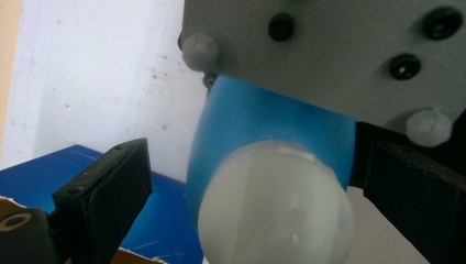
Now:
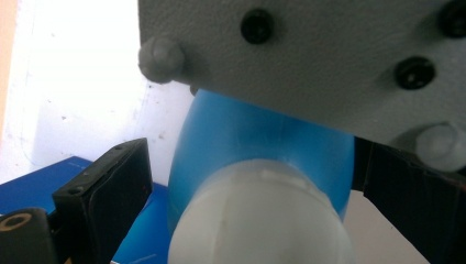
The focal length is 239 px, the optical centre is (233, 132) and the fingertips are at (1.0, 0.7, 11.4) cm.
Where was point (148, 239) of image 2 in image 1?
[151, 226]
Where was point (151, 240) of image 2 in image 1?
[153, 229]
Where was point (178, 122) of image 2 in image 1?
[182, 113]
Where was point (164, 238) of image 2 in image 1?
[164, 227]
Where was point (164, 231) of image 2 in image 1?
[163, 222]
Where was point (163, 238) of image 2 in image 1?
[163, 228]
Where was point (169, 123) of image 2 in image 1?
[173, 114]
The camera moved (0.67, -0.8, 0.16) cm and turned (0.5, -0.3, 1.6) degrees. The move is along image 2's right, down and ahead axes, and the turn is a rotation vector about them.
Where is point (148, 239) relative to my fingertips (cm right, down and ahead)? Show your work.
Match in image 1: (151, 226)
Lens distortion: small
With the camera's turn undone = (151, 226) rotated by (-0.5, 0.3, -1.6) degrees = (155, 230)
Parallax in y = 230 - 239 = -9 px, too small to triangulate
Depth ≈ 26.3 cm
Right of the camera = (x - centre x) × depth / focal length = (148 - 233) × 26.3 / 239 = -9.4 cm
Down from the camera = (y - centre y) × depth / focal length = (239 - 132) × 26.3 / 239 = 11.8 cm
From the fingertips = (right, down, depth) - fingertips = (-9.4, 11.8, 26.3) - (1.0, 0.7, 11.4) = (-10.4, 11.1, 14.9) cm
Would closing now pinch that exact spot? no
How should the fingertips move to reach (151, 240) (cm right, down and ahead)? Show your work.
Match in image 1: (153, 229)
Lens distortion: small
With the camera's turn undone = (153, 229) rotated by (-0.5, 0.3, -1.6) degrees = (157, 233)
Parallax in y = 233 - 240 = -7 px, too small to triangulate
Depth ≈ 26.3 cm
Right of the camera = (x - centre x) × depth / focal length = (151 - 233) × 26.3 / 239 = -9.0 cm
Down from the camera = (y - centre y) × depth / focal length = (240 - 132) × 26.3 / 239 = 11.9 cm
From the fingertips = (right, down, depth) - fingertips = (-9.0, 11.9, 26.3) - (1.0, 0.7, 11.4) = (-10.0, 11.2, 14.9) cm
Would closing now pinch that exact spot? no
